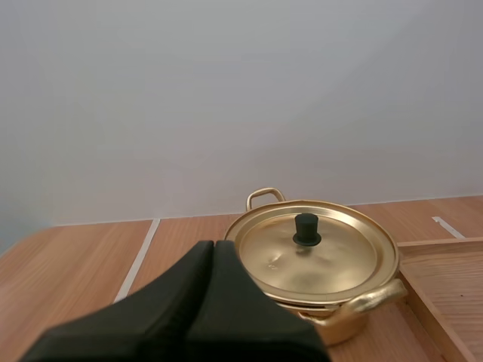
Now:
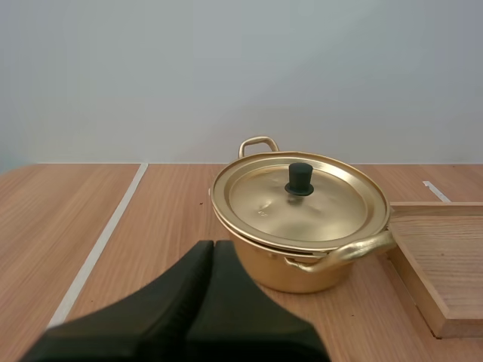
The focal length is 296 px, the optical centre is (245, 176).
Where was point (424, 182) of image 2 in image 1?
[434, 218]
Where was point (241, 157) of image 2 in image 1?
[249, 209]
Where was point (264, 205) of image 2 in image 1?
[274, 258]
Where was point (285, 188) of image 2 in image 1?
[293, 239]
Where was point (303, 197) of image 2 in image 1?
[312, 248]
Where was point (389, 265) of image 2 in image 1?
[407, 311]
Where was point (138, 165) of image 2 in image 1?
[150, 221]
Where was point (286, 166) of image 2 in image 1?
[293, 215]
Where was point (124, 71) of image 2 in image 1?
[135, 135]
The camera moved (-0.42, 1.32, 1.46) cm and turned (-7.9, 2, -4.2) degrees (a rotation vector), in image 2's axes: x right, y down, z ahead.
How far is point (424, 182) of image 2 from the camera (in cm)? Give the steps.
Same point in image 1: (434, 218)
Lens distortion: small
Corrected for the turn = (434, 218) rotated by (7.9, -2, 4.2) degrees = (416, 189)
Parallax in x = 416 − 424 = -8 px, too small to triangulate
Depth by eye ≈ 45.3 cm
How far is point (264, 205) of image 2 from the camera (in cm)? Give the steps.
Same point in image 1: (274, 258)
Lens distortion: small
Corrected for the turn = (274, 258) rotated by (7.9, -2, 4.2) degrees = (259, 217)
Parallax in y = 217 − 205 = 12 px
Pixels from centre = 217 − 176 = 41 px
Depth = (focal length × move down − pixels from centre × move ahead) / parallax = (296 × 1.32 − 41 × 1.46) / 12 = (390.72 − 59.86) / 12 = 330.86 / 12 = 27.6 cm
